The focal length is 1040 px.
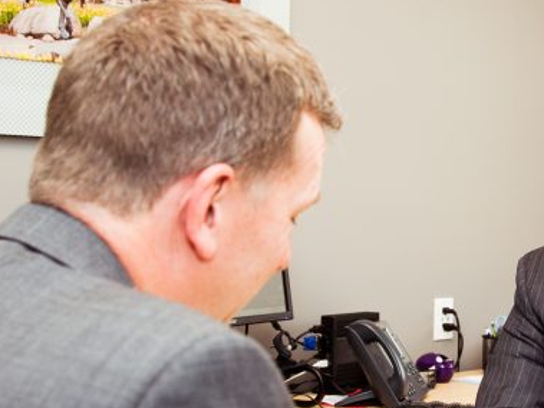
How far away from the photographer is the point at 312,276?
296 cm

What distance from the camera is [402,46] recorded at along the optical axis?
318 centimetres

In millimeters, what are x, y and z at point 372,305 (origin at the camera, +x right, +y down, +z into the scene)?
(299, 301, 3086)

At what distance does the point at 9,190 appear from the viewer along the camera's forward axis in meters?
2.50

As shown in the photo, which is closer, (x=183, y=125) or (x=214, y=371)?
(x=214, y=371)

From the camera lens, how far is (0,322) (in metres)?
0.74

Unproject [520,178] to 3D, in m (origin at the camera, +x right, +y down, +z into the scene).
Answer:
(0.86, -0.09, 3.54)

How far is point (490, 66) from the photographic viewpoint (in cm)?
342

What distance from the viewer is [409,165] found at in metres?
3.20

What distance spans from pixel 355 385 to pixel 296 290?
332 mm

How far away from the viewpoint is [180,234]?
88 cm

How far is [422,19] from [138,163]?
8.18ft

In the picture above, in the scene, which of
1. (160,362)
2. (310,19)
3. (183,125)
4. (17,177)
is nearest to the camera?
(160,362)

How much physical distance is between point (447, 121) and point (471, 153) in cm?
16

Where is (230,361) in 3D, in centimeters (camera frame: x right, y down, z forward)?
(-3, 10, 69)

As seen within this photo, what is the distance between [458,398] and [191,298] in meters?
1.96

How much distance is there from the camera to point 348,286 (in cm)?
303

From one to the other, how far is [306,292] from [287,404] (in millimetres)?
2205

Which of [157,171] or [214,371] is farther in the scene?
[157,171]

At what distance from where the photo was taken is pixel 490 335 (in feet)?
10.8

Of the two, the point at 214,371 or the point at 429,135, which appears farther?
the point at 429,135

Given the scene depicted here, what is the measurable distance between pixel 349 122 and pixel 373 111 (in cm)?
9

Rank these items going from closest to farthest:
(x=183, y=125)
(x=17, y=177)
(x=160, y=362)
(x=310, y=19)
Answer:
(x=160, y=362) → (x=183, y=125) → (x=17, y=177) → (x=310, y=19)
